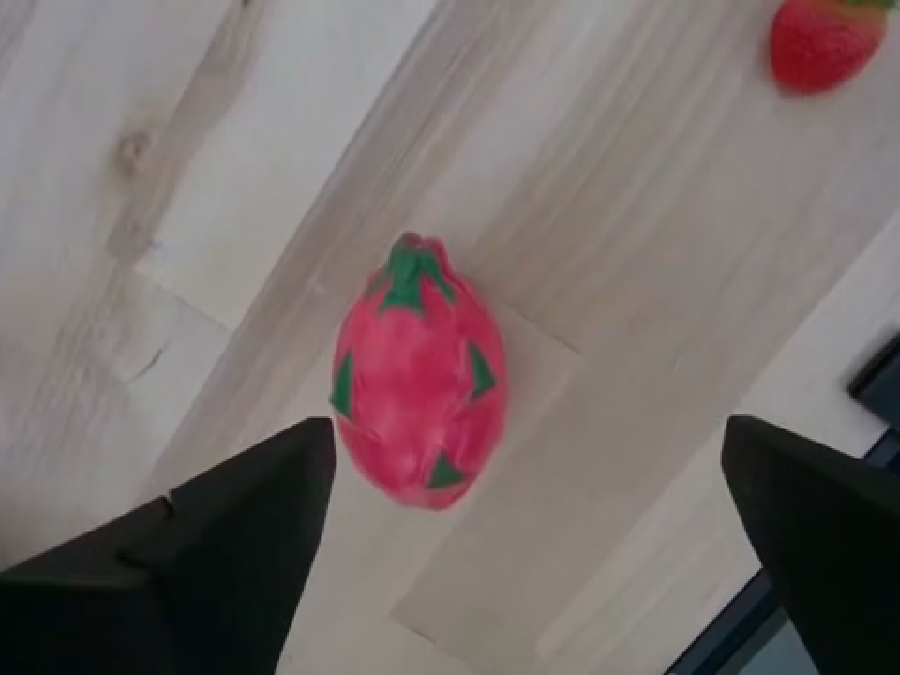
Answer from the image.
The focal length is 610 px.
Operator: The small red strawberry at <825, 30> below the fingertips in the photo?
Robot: No
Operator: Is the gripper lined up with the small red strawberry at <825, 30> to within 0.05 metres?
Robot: No
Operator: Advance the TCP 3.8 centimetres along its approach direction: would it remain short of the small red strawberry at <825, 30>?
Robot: Yes
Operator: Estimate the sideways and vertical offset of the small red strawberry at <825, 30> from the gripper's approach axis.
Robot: Right: 0.077 metres / up: 0.078 metres
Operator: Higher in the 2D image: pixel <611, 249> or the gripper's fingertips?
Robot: Pixel <611, 249>
